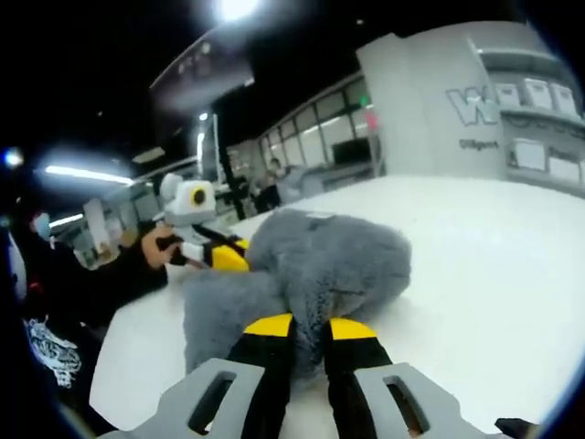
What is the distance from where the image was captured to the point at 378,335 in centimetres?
13.5

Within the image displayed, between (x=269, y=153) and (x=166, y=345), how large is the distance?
239.03 inches

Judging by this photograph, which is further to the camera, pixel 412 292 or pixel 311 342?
pixel 412 292

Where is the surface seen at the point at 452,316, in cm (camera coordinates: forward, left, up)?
(12.1, -12.9, -7.8)

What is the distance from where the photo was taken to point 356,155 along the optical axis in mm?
3548

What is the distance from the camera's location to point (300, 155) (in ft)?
15.88

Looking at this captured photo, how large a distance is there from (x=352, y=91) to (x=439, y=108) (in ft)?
6.39

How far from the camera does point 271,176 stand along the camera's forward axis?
11.071ft

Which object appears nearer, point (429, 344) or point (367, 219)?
point (429, 344)

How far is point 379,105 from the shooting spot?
2.12m

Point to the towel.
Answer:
[324, 261]

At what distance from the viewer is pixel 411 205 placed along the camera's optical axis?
1.389 ft

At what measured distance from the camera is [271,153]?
5584 mm

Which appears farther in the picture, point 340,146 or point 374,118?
point 340,146

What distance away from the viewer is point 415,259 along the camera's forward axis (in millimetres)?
222

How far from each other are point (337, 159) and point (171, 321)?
4.17 m

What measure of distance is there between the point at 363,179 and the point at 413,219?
2.33 meters

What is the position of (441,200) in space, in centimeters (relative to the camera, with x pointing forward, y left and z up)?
(41.1, -34.8, 7.1)
